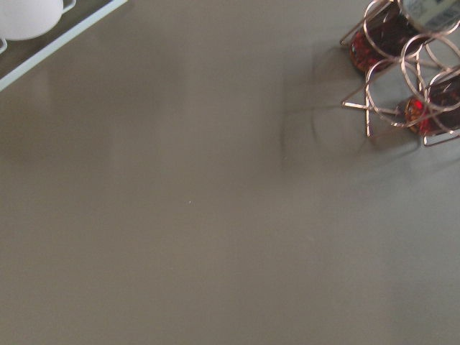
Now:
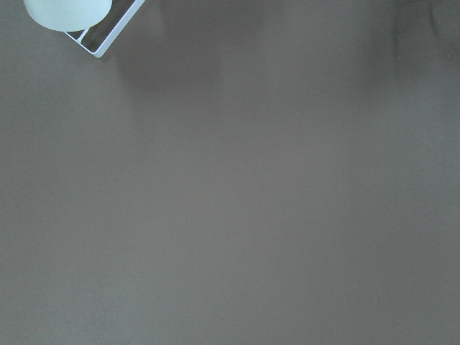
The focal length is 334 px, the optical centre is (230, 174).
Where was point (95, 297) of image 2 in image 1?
out of view
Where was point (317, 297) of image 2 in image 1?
out of view
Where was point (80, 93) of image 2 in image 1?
out of view
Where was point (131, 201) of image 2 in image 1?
out of view
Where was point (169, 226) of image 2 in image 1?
out of view
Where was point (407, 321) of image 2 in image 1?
out of view
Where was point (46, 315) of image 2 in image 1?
out of view
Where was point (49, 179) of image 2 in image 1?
out of view
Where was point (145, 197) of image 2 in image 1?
out of view
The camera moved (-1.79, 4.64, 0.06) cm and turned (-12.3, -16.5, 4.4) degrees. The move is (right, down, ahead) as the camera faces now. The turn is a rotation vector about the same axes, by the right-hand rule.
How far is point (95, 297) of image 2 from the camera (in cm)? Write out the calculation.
Match in image 1: out of view, so can't triangulate
Estimated depth ≈ 38.7 cm
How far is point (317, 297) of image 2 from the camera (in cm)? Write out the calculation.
Match in image 1: out of view, so can't triangulate
Estimated depth ≈ 38.0 cm
